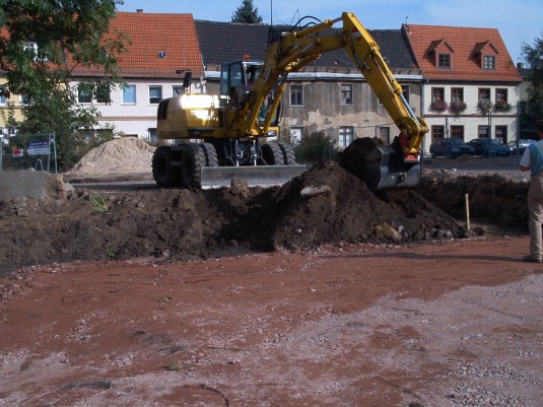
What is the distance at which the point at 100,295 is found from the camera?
9034mm

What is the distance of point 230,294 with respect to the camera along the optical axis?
8.73 meters

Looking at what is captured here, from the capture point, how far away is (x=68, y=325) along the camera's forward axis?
7861 millimetres

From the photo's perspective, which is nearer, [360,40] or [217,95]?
[360,40]

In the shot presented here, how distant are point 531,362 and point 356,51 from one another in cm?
855

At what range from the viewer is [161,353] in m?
6.71

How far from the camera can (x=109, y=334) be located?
24.3ft

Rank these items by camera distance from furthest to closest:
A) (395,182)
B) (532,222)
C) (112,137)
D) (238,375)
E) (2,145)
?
(112,137) → (2,145) → (395,182) → (532,222) → (238,375)

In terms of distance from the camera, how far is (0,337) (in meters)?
7.59

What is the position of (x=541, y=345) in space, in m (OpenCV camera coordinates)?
(2.33, 1.23, 6.51)

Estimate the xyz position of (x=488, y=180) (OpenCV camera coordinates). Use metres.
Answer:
(4.60, -0.49, 15.98)

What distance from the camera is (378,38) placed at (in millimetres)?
56025

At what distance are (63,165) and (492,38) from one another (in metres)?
37.0

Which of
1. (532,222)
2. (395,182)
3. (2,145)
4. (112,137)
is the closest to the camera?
(532,222)

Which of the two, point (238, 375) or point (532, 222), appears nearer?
point (238, 375)

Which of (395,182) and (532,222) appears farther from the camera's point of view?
(395,182)

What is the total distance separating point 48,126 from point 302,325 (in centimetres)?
2816

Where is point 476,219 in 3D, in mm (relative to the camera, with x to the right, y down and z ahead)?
(4119, 326, 15146)

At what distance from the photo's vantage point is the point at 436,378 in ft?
19.4

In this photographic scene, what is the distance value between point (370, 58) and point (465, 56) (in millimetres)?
46712

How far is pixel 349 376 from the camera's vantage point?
19.9ft

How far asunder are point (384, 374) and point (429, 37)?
5399 centimetres

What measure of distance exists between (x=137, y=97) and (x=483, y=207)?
36.0m
